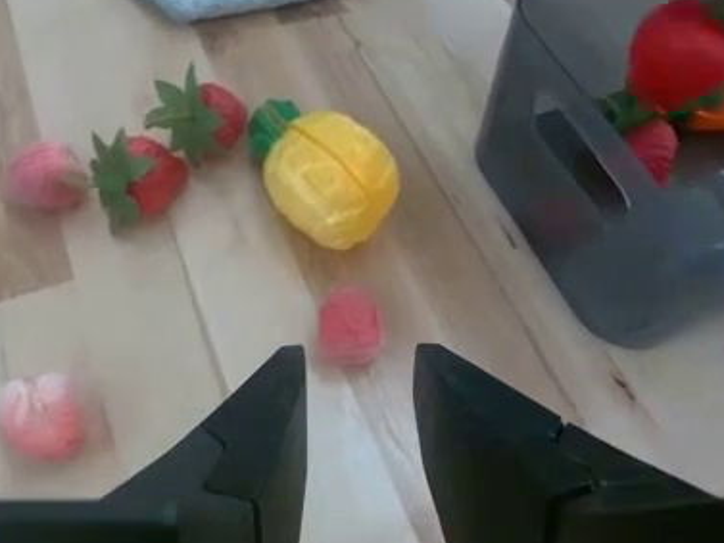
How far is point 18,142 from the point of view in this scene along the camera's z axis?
0.877 feet

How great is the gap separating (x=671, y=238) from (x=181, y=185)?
184 millimetres

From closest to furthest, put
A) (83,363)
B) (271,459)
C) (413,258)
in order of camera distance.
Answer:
(271,459) → (83,363) → (413,258)

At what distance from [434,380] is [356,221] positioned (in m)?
0.150

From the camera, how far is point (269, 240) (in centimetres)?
26.4

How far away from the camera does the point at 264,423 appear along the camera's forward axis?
75 mm

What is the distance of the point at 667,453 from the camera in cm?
24.8

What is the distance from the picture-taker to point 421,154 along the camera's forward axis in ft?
0.983

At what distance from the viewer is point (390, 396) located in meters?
0.240

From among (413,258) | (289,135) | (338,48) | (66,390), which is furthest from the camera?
(338,48)

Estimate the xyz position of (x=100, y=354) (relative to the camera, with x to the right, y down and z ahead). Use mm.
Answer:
(-99, 31, 229)

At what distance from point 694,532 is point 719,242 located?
29.4 cm

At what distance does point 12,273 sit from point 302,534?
0.151m

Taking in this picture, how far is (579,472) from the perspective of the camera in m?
0.065

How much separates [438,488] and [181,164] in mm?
200

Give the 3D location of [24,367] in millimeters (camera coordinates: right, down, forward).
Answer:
(-126, 36, 222)

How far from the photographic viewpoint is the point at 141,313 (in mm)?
239

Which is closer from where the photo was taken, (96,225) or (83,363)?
(83,363)

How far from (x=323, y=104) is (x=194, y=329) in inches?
5.18

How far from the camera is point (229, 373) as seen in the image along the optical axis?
234mm

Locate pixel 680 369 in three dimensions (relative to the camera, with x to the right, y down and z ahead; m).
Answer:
(0.128, 0.039, 0.266)

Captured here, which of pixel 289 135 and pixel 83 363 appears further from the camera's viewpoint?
pixel 289 135

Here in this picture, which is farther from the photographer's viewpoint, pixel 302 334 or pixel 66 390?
pixel 302 334
